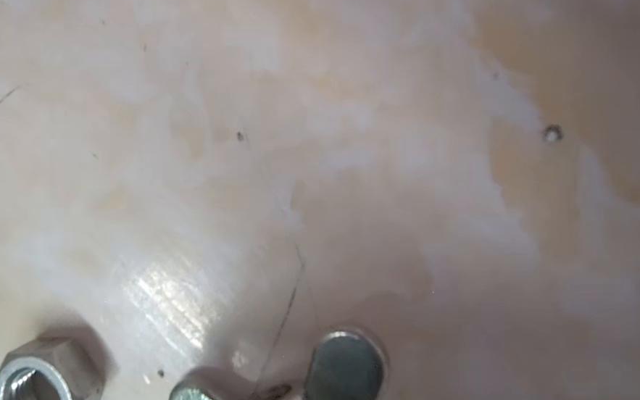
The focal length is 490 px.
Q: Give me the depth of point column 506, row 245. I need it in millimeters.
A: About 113 mm
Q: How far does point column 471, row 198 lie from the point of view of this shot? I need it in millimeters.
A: About 113 mm
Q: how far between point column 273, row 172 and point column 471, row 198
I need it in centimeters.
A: About 4.3 cm
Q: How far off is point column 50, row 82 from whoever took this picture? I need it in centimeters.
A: About 11.9 cm
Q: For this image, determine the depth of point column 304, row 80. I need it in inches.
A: About 4.5 in
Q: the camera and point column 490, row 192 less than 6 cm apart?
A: No
